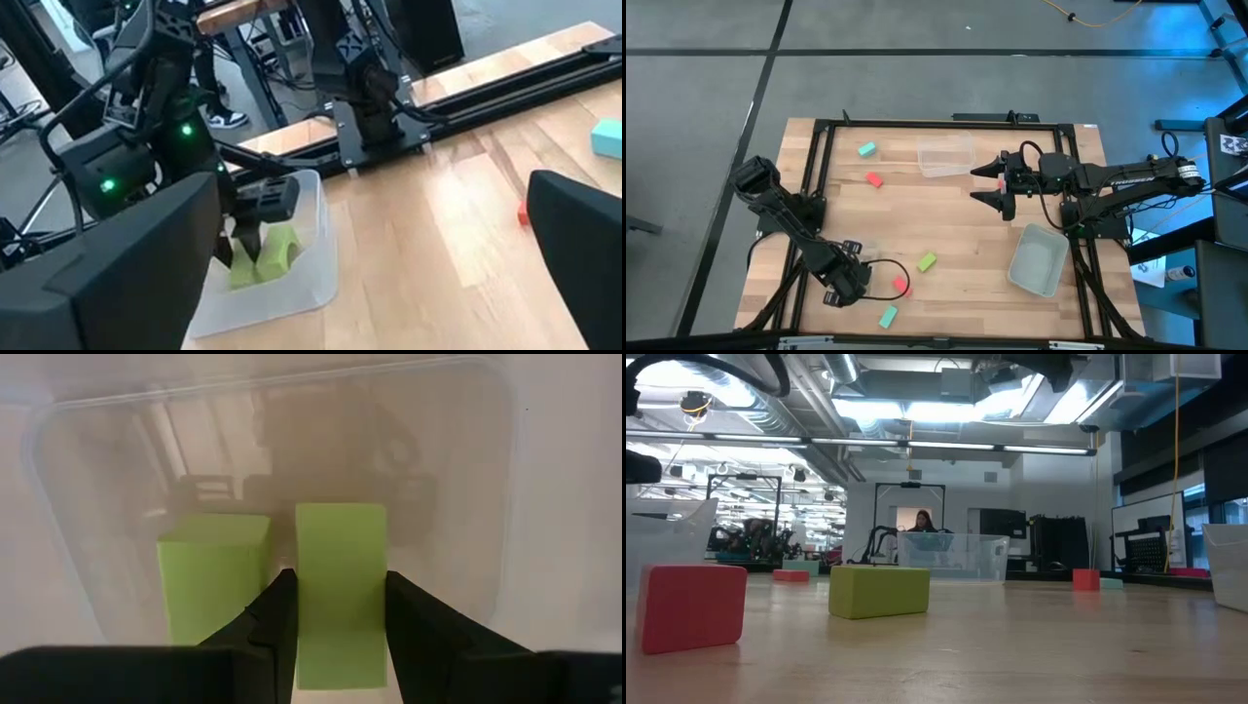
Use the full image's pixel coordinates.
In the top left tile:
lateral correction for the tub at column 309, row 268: Left.
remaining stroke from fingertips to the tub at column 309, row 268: 28 cm.
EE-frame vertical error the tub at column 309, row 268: Down 26 cm.
